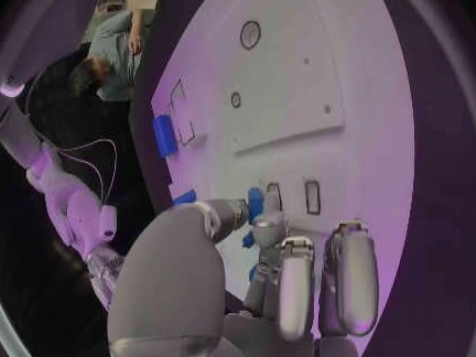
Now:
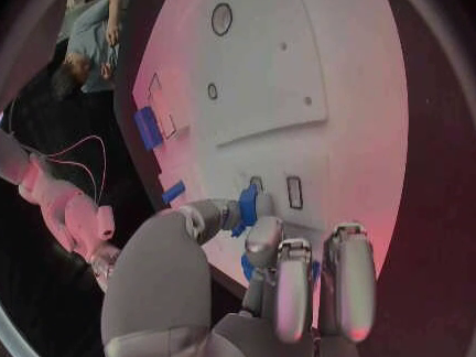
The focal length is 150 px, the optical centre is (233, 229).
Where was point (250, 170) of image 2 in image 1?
[268, 176]
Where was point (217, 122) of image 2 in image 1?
[238, 129]
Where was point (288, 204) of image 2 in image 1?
[305, 209]
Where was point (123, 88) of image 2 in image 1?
[142, 96]
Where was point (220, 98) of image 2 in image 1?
[243, 106]
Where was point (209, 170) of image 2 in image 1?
[224, 178]
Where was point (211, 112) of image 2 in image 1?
[232, 119]
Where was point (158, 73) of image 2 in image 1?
[182, 79]
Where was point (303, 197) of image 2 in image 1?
[321, 202]
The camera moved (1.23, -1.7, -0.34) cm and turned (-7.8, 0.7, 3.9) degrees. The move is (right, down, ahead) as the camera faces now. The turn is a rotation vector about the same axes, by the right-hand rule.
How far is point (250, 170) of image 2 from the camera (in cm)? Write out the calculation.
Match in image 1: (268, 176)
Lens distortion: too large to triangulate
Estimated depth ~ 13.5 cm
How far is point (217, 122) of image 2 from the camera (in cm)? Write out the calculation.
Match in image 1: (238, 129)
Lens distortion: too large to triangulate
Estimated depth ~ 12.9 cm
